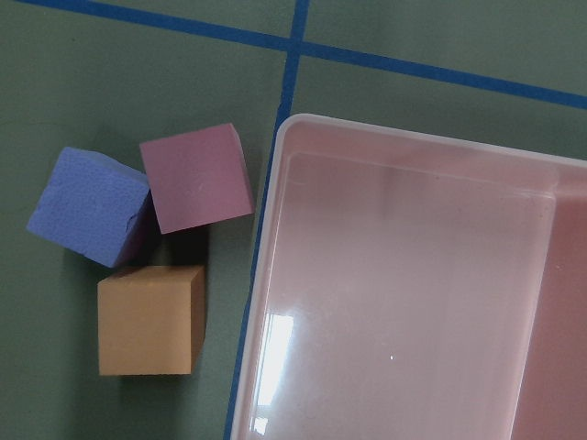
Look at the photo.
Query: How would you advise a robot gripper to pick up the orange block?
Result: Grasp it gently by opposite sides.
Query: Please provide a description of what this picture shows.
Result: The picture shows three coloured blocks lying beside an empty pink tray on a dark greenish surface marked with blue lines.
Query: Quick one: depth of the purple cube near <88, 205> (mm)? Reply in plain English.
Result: Roughly 262 mm.
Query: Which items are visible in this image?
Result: Blue, pink and orange blocks; a pink tray.
